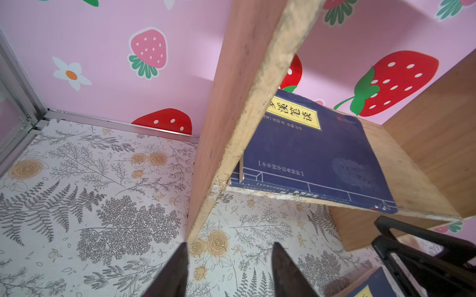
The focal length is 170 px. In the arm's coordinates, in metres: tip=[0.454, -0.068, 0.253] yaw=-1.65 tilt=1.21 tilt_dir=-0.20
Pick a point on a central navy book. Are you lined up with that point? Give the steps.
Central navy book: at (310, 156)
Where the gripper would land if lowered vertically: (184, 294)
Offset right in the image ≈ 0.094 m
Offset up in the image ≈ 0.095 m
Image right, in the arm's axes = (cos(yaw), sin(yaw)) = (cos(-1.65), sin(-1.65)) = (-0.079, -0.997)
Image up, in the arm's axes = (-sin(yaw), cos(yaw)) = (0.997, -0.079)
Move = offset right · image right + offset up · image up = 0.094 · (-0.079, -0.997) + 0.095 · (0.997, -0.079) = (0.087, -0.101) m
New position = tip + move = (0.454, -0.068) + (0.087, -0.101) = (0.541, -0.169) m
Length of the move = √(0.087² + (-0.101)²) = 0.133 m
Lined up (within 0.02 m)? 0.133 ≥ 0.02, so no
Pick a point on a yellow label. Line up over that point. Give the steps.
Yellow label: at (293, 111)
Where the gripper would land if lowered vertically: (184, 294)
Offset right in the image ≈ 0.084 m
Offset up in the image ≈ 0.155 m
Image right, in the arm's axes = (cos(yaw), sin(yaw)) = (cos(-1.65), sin(-1.65)) = (-0.079, -0.997)
Image up, in the arm's axes = (-sin(yaw), cos(yaw)) = (0.997, -0.079)
Move = offset right · image right + offset up · image up = 0.084 · (-0.079, -0.997) + 0.155 · (0.997, -0.079) = (0.148, -0.096) m
New position = tip + move = (0.454, -0.068) + (0.148, -0.096) = (0.602, -0.164) m
Length of the move = √(0.148² + (-0.096)²) = 0.176 m
Lined up before moving (within 0.02 m)? 0.176 ≥ 0.02, so no
